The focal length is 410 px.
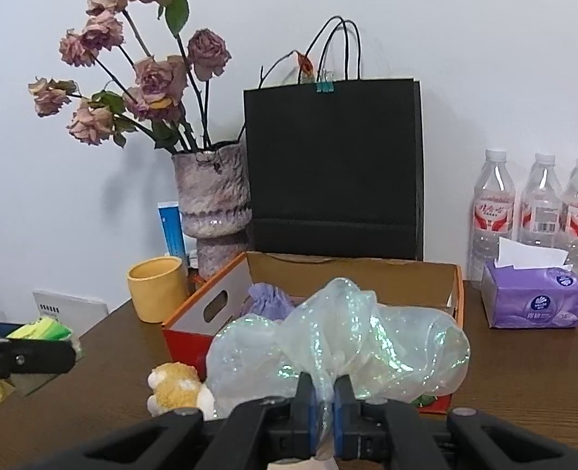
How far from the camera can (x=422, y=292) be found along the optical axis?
55.6 cm

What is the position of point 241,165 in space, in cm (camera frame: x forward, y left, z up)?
(67.6, 8.0, 11.7)

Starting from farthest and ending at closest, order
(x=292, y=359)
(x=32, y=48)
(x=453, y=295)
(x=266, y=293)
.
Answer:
(x=32, y=48), (x=266, y=293), (x=453, y=295), (x=292, y=359)

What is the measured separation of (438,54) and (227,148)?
14.42 inches

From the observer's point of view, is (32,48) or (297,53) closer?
(297,53)

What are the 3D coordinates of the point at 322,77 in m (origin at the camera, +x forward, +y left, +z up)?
(0.638, -0.051, 0.262)

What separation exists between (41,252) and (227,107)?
0.845m

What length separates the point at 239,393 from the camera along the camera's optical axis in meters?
0.131

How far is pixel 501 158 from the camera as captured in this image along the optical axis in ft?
1.742

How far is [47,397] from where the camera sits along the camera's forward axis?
44.3 centimetres

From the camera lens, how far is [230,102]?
2.369 ft

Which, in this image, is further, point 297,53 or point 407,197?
point 297,53

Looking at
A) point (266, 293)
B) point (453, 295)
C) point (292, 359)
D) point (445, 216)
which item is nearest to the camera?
point (292, 359)

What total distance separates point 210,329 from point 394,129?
1.191 feet

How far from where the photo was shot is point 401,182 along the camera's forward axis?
52.3 cm

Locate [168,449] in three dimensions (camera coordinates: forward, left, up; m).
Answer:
(0.068, 0.024, -0.040)

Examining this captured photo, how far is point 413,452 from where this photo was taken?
66 mm

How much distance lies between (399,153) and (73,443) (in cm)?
53.2

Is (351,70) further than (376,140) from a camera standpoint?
Yes

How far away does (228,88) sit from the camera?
2.342 feet

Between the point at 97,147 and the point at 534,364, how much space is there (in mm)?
973

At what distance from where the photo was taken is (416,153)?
0.507 metres

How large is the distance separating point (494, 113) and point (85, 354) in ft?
2.357
